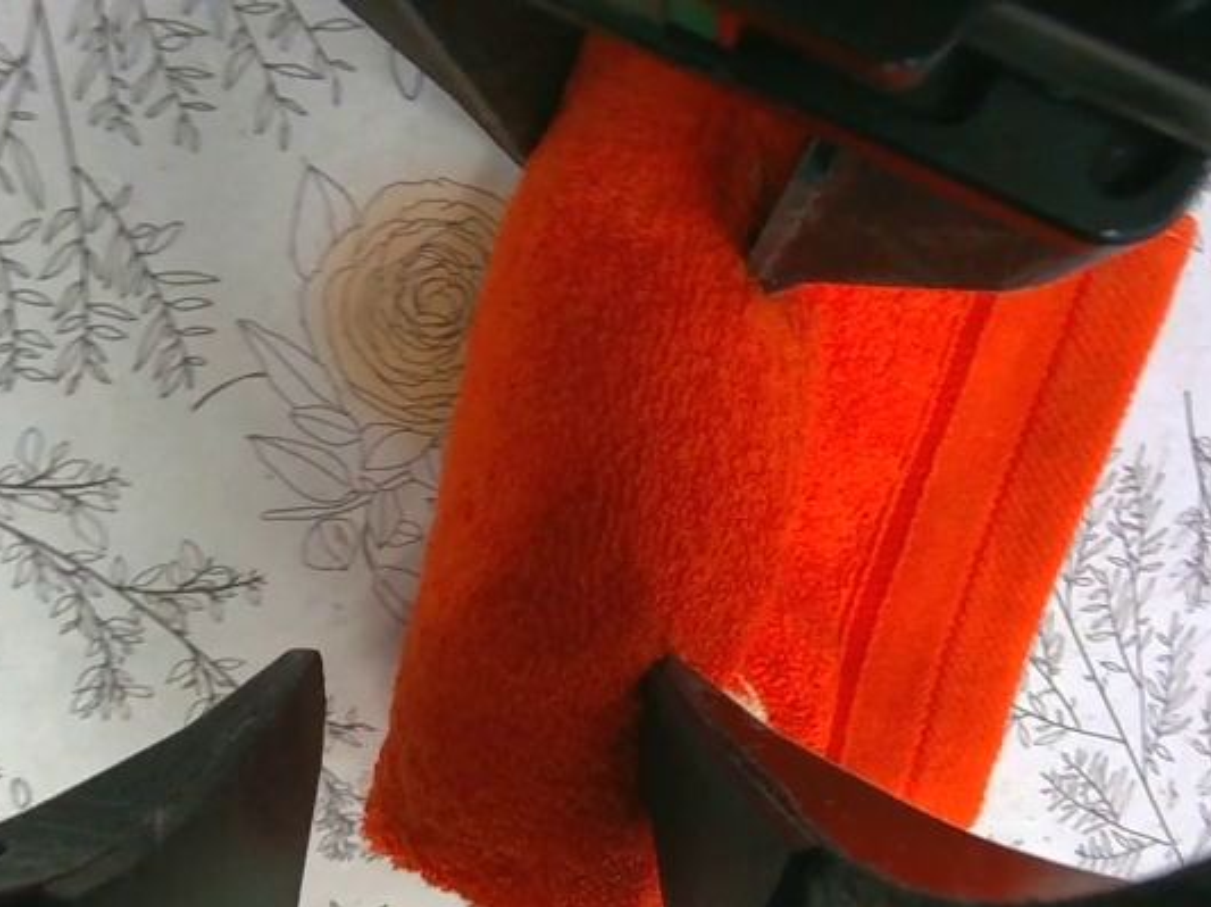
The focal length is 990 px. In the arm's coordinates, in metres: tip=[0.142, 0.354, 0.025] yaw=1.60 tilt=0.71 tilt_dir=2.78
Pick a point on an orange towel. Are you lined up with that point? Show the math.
Orange towel: at (766, 483)
Where the gripper would land if lowered straight down: (478, 672)
Offset right in the image ≈ 0.034 m
Offset up in the image ≈ 0.031 m
Image right, in the arm's axes = (cos(yaw), sin(yaw)) = (cos(1.60), sin(1.60)) = (-0.029, 1.000)
Image up, in the arm's axes = (-sin(yaw), cos(yaw)) = (-1.000, -0.029)
Move = offset right * image right + offset up * image up = 0.034 * (-0.029, 1.000) + 0.031 * (-1.000, -0.029) = (-0.032, 0.033) m
Target = tip + move = (0.142, 0.354) + (-0.032, 0.033) = (0.110, 0.387) m
Distance to move = sqrt((-0.032)^2 + 0.033^2) = 0.046 m
Lined up (within 0.02 m)? 0.046 >= 0.02, so no
